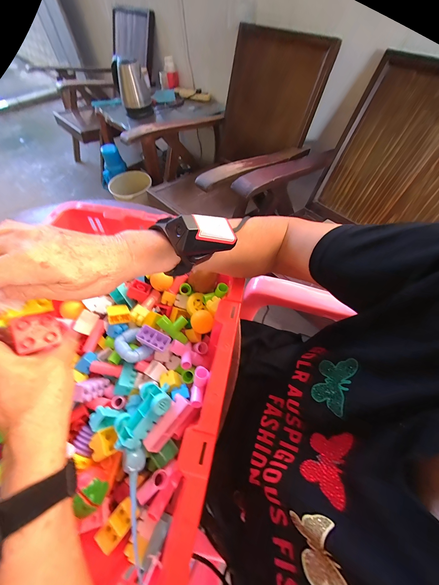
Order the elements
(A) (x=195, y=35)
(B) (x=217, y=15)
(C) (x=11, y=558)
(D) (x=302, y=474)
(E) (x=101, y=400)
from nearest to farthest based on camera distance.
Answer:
(C) (x=11, y=558) → (D) (x=302, y=474) → (E) (x=101, y=400) → (B) (x=217, y=15) → (A) (x=195, y=35)

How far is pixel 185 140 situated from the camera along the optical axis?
1.518 m

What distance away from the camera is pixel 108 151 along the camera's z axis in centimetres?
115.6

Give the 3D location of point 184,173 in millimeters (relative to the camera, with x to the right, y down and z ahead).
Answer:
(-216, -732, 1414)

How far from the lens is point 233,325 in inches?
11.40

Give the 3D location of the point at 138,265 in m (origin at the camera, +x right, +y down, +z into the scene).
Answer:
(-0.078, -0.026, 0.223)

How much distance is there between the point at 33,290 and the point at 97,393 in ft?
0.712

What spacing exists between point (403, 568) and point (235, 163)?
2.780ft

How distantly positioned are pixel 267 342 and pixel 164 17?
1609mm

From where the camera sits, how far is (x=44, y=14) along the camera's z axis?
5.340ft

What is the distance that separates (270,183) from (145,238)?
1.962 feet

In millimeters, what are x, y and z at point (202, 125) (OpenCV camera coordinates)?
(-81, -799, 1100)

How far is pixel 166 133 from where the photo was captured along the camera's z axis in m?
0.961

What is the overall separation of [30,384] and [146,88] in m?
1.389

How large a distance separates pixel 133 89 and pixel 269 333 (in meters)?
1.267

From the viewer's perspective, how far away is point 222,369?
0.851 ft

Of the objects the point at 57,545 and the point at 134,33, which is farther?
the point at 134,33

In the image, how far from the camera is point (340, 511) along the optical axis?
0.172 meters

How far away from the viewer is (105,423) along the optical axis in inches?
12.31

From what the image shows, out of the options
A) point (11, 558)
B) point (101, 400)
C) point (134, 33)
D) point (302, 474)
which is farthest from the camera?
point (134, 33)

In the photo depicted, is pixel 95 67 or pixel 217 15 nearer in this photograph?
pixel 217 15

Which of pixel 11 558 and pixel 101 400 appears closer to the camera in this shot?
pixel 11 558

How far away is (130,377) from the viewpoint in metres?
0.348
